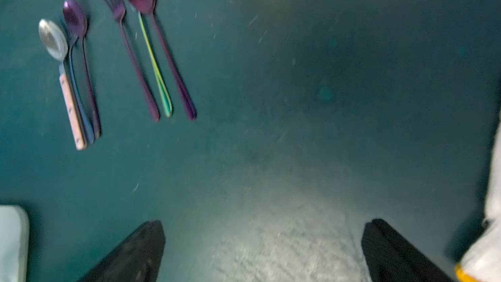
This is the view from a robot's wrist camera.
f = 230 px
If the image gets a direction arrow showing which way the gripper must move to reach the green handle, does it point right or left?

left

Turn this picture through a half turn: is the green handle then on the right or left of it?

right

